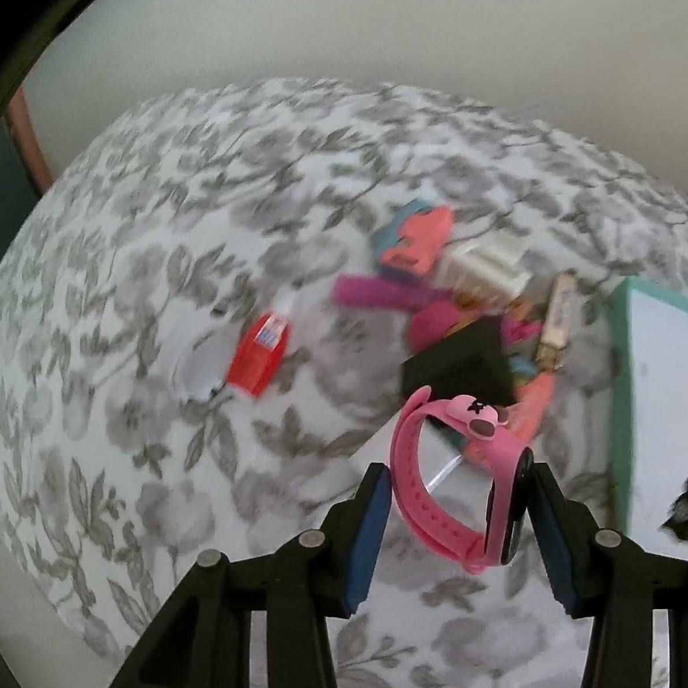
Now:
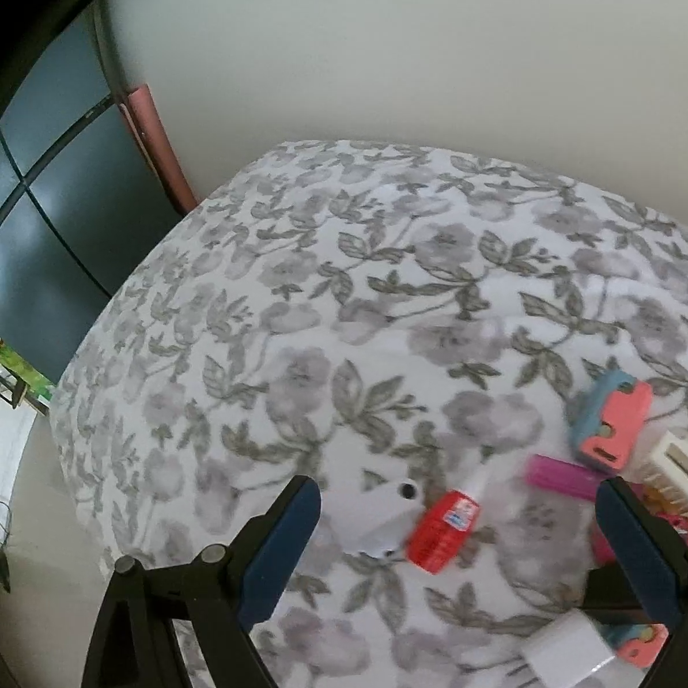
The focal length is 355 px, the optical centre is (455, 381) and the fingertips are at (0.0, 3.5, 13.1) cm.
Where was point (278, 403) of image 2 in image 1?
[123, 298]
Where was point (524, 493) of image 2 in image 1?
[334, 313]
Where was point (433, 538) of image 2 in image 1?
[245, 358]
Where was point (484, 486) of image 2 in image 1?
[292, 306]
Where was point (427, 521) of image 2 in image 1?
[241, 346]
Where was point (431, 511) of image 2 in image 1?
[244, 337]
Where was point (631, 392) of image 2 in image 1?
[428, 213]
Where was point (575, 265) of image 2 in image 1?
[385, 140]
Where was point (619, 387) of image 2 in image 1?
[416, 212]
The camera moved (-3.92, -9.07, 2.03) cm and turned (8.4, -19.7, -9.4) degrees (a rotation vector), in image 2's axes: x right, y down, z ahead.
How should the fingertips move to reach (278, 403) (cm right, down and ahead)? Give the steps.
In image 1: (123, 298)
Lens distortion: too large to triangulate
Estimated depth ≈ 26.2 cm
Right of the camera ≈ -14.4 cm
Down from the camera ≈ 1.8 cm
From the fingertips = (right, down, depth) − fingertips = (-14.4, 1.8, 26.2) − (0.0, 3.5, 13.1) = (-14.4, -1.7, 13.1) cm
Between the fingers? no
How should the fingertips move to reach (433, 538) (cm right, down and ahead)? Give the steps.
In image 1: (245, 358)
Lens distortion: too large to triangulate
Estimated depth ≈ 19.2 cm
Right of the camera ≈ -1.3 cm
Down from the camera ≈ 9.1 cm
From the fingertips = (right, down, depth) − fingertips = (-1.3, 9.1, 19.2) − (0.0, 3.5, 13.1) = (-1.3, 5.6, 6.1) cm
Between the fingers? no
